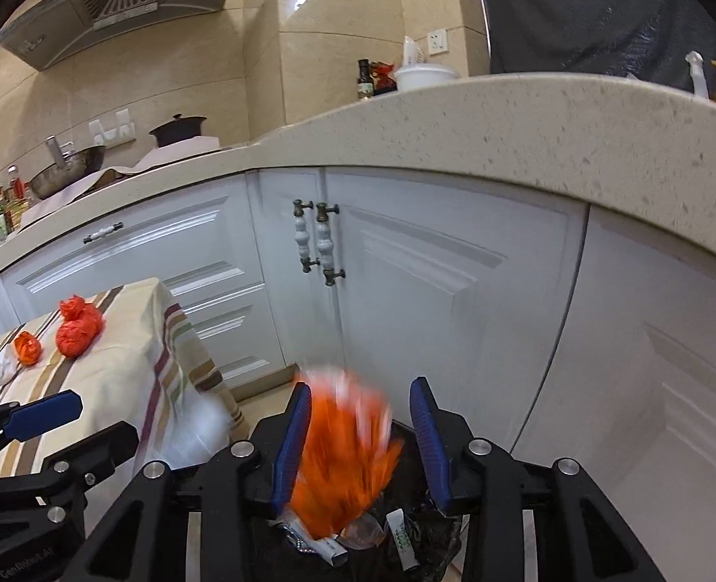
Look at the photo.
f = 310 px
Question: Report the depth value at the crumpled orange bag seen at (346, 458).
Answer: Maybe 5.0 inches.

Question: Estimate depth: the point at (218, 398).
Answer: It's roughly 21.7 inches from the lens.

Question: what is distance of the point at (245, 356) to the camera
Answer: Maybe 35.2 inches.

